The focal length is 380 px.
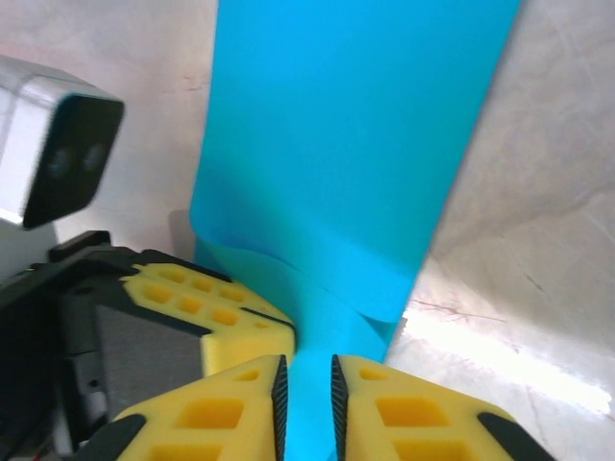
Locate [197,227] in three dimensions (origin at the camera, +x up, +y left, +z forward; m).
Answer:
(0.002, 0.048, 0.170)

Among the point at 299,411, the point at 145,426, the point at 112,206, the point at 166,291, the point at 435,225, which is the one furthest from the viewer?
the point at 112,206

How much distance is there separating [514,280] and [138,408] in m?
0.094

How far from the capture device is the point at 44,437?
0.126 metres

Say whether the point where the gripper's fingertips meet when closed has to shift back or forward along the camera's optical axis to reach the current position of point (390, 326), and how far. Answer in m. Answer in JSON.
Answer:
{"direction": "forward", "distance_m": 0.032}

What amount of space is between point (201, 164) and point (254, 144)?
0.031 meters

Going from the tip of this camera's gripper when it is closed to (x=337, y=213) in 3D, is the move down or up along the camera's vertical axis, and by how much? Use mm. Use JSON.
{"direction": "up", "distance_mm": 41}

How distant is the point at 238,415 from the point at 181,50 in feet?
0.456

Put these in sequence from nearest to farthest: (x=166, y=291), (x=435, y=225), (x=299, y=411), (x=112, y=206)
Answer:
1. (x=435, y=225)
2. (x=166, y=291)
3. (x=299, y=411)
4. (x=112, y=206)

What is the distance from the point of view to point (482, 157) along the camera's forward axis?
0.098m

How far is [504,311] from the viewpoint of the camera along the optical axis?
0.104 m

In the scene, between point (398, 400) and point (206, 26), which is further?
point (206, 26)

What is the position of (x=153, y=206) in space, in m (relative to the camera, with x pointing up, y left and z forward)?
(0.012, 0.074, 0.187)

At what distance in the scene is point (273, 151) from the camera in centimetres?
13.6

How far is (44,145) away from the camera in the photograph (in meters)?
0.103

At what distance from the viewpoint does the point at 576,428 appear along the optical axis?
3.96 inches

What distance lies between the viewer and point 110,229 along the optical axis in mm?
216

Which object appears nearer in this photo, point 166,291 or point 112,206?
point 166,291

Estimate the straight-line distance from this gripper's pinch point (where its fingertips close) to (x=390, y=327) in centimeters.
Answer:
4.2

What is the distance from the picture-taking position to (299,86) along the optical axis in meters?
0.124

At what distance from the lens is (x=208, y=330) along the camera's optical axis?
119mm

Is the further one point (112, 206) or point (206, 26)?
point (112, 206)

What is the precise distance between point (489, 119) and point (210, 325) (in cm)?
10.1

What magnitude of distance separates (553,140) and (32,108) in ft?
0.436

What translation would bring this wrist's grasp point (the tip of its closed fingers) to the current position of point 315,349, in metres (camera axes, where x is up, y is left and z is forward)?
(-0.010, -0.003, 0.052)

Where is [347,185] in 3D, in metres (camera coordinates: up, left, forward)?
(0.015, -0.014, 0.122)

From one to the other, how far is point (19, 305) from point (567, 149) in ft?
0.490
